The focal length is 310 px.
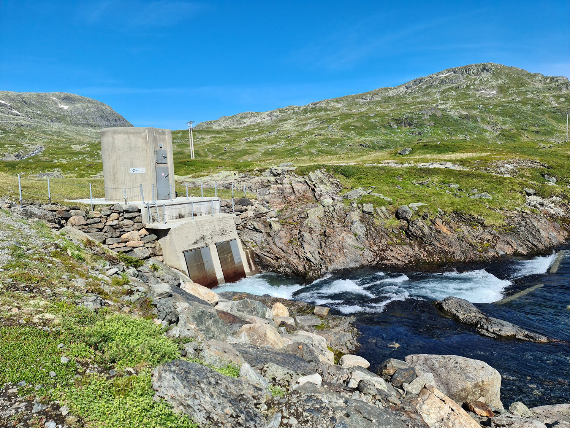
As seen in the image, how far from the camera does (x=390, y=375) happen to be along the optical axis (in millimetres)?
11430

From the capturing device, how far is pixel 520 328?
51.9 ft

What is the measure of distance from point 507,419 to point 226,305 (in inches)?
456

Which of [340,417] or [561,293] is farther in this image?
[561,293]

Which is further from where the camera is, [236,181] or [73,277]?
[236,181]

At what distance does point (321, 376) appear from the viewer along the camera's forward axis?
979cm

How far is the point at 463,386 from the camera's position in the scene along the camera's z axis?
1080cm

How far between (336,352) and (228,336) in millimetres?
5915

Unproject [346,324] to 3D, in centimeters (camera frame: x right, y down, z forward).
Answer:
(338, 609, 1697)

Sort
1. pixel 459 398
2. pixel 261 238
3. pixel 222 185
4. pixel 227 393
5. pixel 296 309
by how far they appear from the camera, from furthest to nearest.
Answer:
pixel 222 185 > pixel 261 238 > pixel 296 309 > pixel 459 398 > pixel 227 393

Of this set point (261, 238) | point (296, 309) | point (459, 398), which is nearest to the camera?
point (459, 398)

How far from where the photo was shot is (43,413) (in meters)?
5.69

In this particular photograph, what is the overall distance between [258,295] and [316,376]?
1251cm

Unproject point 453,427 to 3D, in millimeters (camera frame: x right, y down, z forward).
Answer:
(4573, 5798, 8375)

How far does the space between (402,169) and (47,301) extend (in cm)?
4454

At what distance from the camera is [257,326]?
11.7 m

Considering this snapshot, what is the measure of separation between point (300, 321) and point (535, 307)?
14.2 metres

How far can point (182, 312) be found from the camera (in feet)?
36.3

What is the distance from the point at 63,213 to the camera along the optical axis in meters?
19.8

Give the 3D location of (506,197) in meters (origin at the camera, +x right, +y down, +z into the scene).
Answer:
(25.22, -1.91, 35.09)

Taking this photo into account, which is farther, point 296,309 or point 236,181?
point 236,181

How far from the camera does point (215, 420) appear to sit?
6.35 m

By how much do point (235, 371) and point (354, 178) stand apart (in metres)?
37.6
